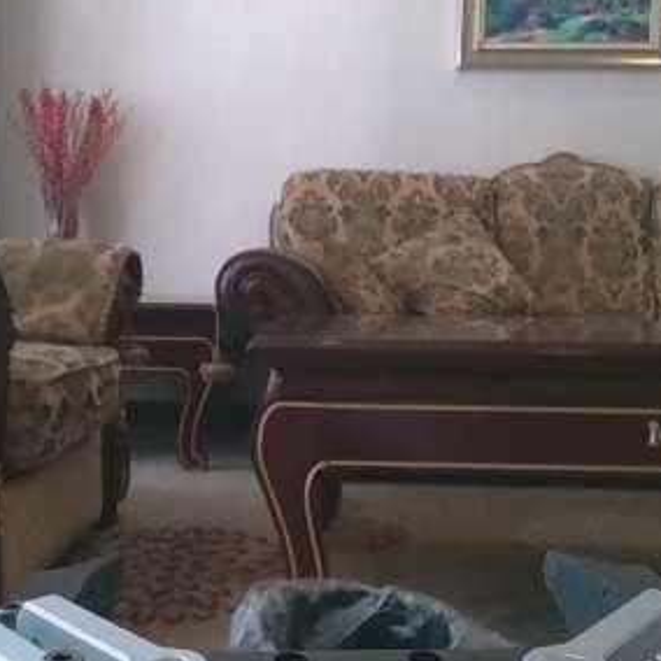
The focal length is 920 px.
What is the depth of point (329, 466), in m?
1.424
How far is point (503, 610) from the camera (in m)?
1.644
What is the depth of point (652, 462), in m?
1.395
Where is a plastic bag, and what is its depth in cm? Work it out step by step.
Position in the image: (320, 615)
Edge pixels: (233, 616), (457, 613)
Span in pixels = sqrt((457 - 233)^2 + (616 - 613)^2) = 224 px
Actual span ≈ 23.3 cm
Distance from the camera = focal length * actual span / span in pixels = 920 * 23.3 / 224 = 95.7 cm
